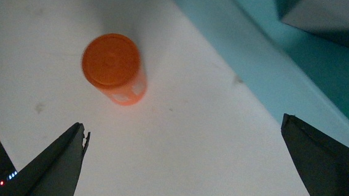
What is the forward (approach-axis) distance from the jaw tips to the cylinder at <113, 67>? Roughly is fine. 3 inches
does the gripper need to shift right to line up with the cylinder at <113, 67> nope
